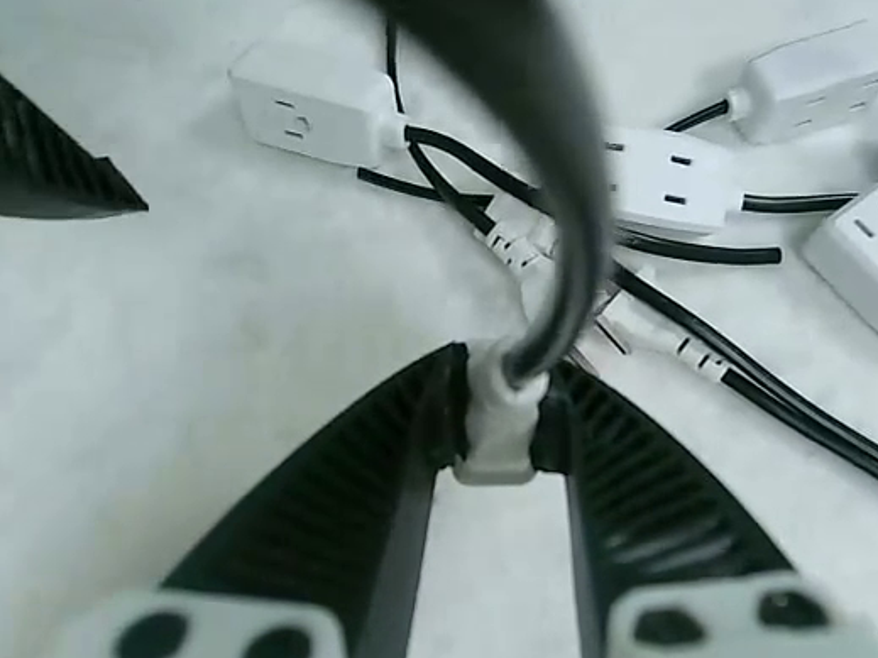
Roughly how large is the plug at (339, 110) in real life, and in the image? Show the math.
True size ≈ 5.2 cm
Edges: (230, 81), (401, 127)
Size in the image = √((401 − 230)² + (127 − 81)²) = 177 px
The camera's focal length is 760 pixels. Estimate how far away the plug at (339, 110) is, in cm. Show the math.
Distance = focal length × true size / size in the image = 760 × 5.2 / 177 = 22.3 cm
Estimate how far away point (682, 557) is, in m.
0.086
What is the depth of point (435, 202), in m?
0.243
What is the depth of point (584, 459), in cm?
10.4
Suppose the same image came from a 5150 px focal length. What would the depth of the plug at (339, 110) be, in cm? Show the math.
Distance = focal length × true size / size in the image = 5150 × 5.2 / 177 = 151.3 cm
